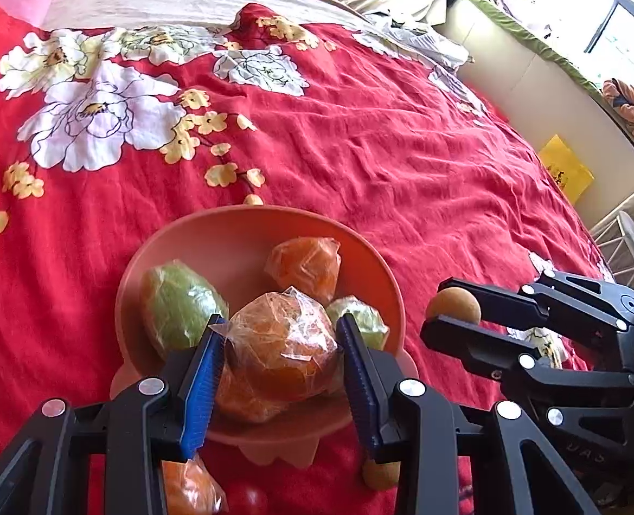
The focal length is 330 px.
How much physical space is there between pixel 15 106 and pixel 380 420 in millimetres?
359

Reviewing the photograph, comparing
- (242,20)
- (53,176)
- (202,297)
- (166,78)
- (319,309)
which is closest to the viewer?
(319,309)

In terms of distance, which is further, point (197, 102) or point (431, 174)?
point (431, 174)

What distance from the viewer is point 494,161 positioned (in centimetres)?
35.3

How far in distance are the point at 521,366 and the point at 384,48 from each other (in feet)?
1.797

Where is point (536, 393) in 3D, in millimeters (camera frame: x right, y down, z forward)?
(83, 51, 98)

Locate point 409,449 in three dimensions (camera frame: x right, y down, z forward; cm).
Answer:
(2.2, 4.4, 6.6)

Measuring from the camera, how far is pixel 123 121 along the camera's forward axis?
21.7cm

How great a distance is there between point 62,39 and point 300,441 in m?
0.465

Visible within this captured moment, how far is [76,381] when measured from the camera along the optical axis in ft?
0.400

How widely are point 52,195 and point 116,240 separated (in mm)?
59

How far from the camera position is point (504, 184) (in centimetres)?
33.2

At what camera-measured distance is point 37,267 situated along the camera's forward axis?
0.136 metres

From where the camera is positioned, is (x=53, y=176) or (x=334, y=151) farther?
(x=334, y=151)

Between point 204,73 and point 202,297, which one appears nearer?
point 202,297

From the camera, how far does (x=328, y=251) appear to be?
0.581 feet

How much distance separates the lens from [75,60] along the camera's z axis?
24.8cm

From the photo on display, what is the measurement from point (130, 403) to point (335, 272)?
0.427ft

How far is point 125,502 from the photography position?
0.039 m

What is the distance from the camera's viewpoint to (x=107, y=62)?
24.7 centimetres

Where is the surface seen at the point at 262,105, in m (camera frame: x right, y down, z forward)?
(-0.046, -0.136, 0.274)

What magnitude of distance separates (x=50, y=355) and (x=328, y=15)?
783mm

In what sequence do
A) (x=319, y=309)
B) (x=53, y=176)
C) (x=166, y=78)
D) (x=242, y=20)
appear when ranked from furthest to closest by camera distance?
(x=242, y=20)
(x=166, y=78)
(x=53, y=176)
(x=319, y=309)
